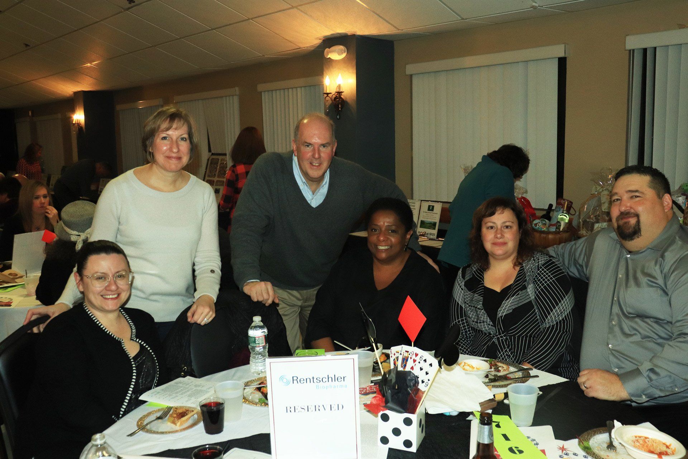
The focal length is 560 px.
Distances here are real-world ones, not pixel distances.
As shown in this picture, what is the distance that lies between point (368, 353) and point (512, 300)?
81 centimetres

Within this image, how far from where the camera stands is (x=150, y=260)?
2297 millimetres

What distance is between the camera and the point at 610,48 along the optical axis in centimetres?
447

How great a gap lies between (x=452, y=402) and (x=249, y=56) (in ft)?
21.6

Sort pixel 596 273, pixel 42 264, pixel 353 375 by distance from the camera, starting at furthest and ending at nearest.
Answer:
1. pixel 42 264
2. pixel 596 273
3. pixel 353 375

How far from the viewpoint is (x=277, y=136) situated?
769 centimetres

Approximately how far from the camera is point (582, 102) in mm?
4684

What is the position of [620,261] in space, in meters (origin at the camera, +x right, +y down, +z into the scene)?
(1.13, 0.13, 2.28)

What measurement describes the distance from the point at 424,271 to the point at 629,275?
2.72 ft

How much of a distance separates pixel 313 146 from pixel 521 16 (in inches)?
126

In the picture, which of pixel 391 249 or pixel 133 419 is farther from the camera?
pixel 391 249

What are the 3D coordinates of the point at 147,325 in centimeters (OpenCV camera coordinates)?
(-71, 35, 204)

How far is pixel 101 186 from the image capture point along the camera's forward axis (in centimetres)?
1048

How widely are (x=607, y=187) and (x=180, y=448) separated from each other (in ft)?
13.0

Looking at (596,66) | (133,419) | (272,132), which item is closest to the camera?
(133,419)

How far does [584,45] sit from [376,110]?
2251mm

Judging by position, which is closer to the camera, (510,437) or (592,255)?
(510,437)

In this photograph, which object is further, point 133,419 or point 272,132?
point 272,132

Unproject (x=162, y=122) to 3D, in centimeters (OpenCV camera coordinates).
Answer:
(-73, -43, 226)

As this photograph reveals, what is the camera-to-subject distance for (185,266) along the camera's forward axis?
2.36m

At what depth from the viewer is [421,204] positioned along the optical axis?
215 inches

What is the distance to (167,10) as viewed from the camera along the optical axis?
6406mm

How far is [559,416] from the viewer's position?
1.56 metres
